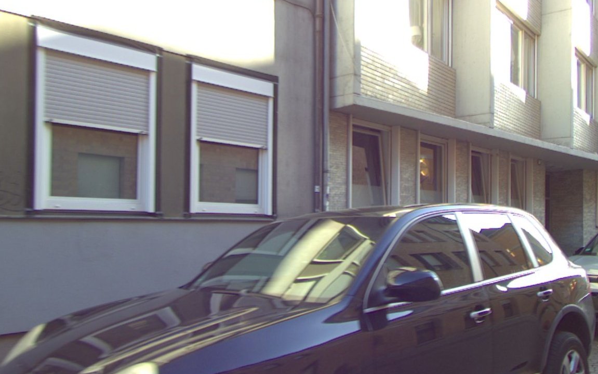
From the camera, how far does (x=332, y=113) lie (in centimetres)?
717

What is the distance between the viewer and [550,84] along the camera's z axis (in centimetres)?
1208

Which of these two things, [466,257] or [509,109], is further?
[509,109]

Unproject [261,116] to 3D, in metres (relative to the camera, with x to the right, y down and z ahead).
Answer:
(-0.47, -0.82, 6.35)

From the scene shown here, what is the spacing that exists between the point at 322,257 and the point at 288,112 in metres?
2.61

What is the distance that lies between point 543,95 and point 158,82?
9792 millimetres

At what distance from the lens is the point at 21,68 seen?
4.51 meters

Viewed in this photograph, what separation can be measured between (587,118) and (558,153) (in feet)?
6.63

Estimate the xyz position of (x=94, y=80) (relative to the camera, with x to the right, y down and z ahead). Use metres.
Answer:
(-1.98, -0.99, 4.98)

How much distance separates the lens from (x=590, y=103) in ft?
48.1

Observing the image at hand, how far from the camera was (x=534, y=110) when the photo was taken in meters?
11.7

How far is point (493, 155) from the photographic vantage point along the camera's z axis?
429 inches

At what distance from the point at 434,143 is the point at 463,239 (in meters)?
6.78

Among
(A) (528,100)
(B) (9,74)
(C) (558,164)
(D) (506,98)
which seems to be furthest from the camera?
(C) (558,164)

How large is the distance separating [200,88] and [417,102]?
4004 millimetres

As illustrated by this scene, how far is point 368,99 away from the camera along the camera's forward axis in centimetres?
710

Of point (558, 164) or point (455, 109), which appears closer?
point (455, 109)

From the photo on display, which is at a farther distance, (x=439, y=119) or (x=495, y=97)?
(x=495, y=97)

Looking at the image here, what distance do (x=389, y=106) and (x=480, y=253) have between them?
4197mm

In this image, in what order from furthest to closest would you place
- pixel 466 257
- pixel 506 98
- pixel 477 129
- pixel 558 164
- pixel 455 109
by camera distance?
pixel 558 164
pixel 506 98
pixel 455 109
pixel 477 129
pixel 466 257

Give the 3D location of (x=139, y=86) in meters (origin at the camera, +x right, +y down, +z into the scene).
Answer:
(-1.64, -0.98, 5.28)

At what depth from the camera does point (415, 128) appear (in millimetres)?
8659

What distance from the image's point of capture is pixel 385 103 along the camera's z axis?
7.30 meters
